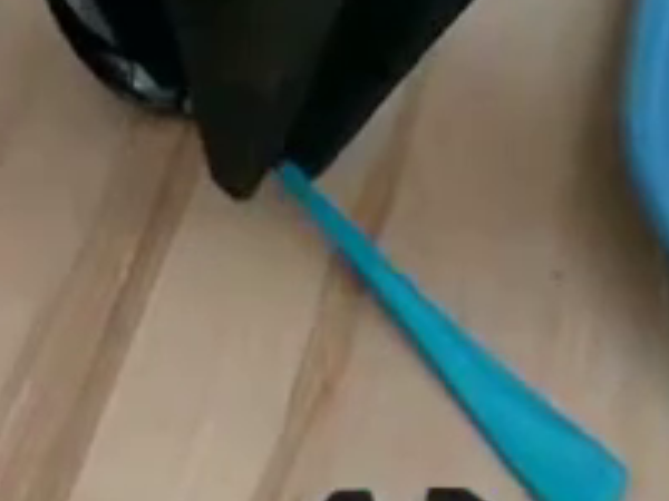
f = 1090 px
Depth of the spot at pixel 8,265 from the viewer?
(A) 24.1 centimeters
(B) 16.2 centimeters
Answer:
A
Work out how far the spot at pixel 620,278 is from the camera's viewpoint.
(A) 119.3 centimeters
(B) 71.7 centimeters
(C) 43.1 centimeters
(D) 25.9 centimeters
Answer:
D
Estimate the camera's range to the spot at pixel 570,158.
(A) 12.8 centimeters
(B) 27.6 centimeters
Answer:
B
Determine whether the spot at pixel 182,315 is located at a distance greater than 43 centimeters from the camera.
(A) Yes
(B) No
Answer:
B
